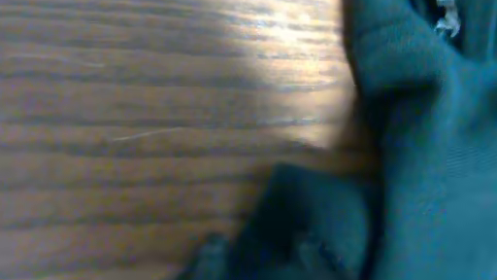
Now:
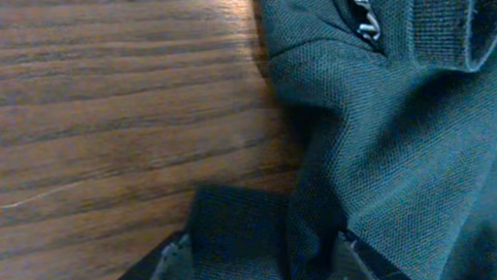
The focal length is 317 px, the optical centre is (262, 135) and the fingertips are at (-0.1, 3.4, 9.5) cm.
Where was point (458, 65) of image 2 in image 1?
out of view
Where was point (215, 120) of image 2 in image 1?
[303, 93]
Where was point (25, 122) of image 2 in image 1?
[142, 66]
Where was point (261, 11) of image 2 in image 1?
out of view
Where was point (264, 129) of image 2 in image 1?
[343, 109]
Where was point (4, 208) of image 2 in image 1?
[114, 140]
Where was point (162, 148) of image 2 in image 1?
[254, 110]
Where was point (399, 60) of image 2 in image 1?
[476, 54]
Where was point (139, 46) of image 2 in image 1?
[245, 17]
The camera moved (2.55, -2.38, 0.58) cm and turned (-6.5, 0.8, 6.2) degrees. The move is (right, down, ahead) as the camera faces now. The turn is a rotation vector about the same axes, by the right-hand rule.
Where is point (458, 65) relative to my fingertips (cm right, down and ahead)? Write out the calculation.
Same point in image 1: out of view, so can't triangulate
Depth ≈ 9.0 cm
Right of the camera = (x − centre x) × depth ÷ focal length = (458 − 262) × 9.0 ÷ 317 = 5.6 cm
Down from the camera = (y − centre y) × depth ÷ focal length = (65 − 135) × 9.0 ÷ 317 = -2.0 cm
From the fingertips = (right, down, depth) − fingertips = (5.6, -2.0, 9.0) − (-0.1, 3.4, 9.5) = (5.7, -5.4, -0.5) cm
Is that point where the fingertips would close? no
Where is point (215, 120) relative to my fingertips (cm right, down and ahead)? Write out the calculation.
Same point in image 1: (303, 93)
Lens distortion: small
Without the rotation = (303, 93) rotated by (6.5, -0.8, -6.2) degrees = (293, 52)
Disparity in x = 293 − 215 = 78 px
Pixels from centre = 293 − 262 = 31 px
Depth = (focal length × move right − pixels from centre × move ahead) ÷ disparity = (317 × 2.55 − 31 × 0.58) ÷ 78 = (808.35 − 17.98) ÷ 78 = 790.37 ÷ 78 = 10.1 cm
Right of the camera = (x − centre x) × depth ÷ focal length = (215 − 262) × 10.1 ÷ 317 = -1.5 cm
Down from the camera = (y − centre y) × depth ÷ focal length = (120 − 135) × 10.1 ÷ 317 = -0.5 cm
From the fingertips = (right, down, depth) − fingertips = (-1.5, -0.5, 10.1) − (-0.1, 3.4, 9.5) = (-1.4, -3.9, 0.6) cm
Is that point where the fingertips would close? no
